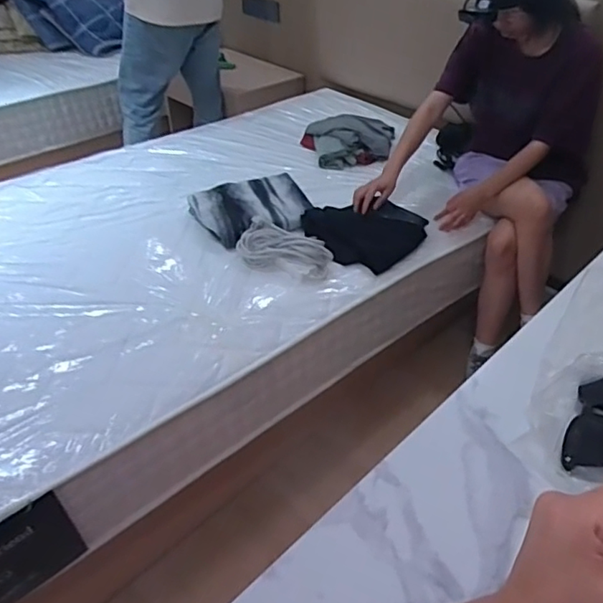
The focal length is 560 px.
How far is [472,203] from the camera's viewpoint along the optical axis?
5.340ft

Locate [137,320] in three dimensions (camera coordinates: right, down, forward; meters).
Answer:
(-0.367, 0.043, 1.332)

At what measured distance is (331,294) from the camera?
4.611ft

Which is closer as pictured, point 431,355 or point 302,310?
point 302,310

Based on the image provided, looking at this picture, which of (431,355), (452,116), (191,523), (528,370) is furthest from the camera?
(452,116)

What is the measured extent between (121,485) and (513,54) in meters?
1.501

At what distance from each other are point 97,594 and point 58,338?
0.576 metres

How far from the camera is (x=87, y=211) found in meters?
1.773

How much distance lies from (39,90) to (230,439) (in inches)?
79.52

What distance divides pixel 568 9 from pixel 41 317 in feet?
5.056

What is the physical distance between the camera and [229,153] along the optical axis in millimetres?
2054

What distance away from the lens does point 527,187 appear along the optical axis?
1569 millimetres

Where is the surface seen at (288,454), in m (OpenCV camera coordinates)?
(-0.031, 0.435, 1.604)

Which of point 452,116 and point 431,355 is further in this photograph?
point 452,116

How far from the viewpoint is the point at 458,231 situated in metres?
1.665

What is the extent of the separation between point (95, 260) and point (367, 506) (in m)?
1.282

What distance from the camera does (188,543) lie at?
147.0 centimetres

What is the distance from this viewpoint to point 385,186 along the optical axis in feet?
5.281

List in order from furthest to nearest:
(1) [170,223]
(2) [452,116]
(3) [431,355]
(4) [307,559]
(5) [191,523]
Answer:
(2) [452,116]
(3) [431,355]
(1) [170,223]
(5) [191,523]
(4) [307,559]

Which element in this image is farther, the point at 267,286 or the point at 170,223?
the point at 170,223

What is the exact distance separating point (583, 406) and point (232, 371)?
81.7 centimetres

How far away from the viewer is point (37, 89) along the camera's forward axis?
8.500 feet

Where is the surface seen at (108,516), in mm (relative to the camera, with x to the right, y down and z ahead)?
(-374, 424, 1155)
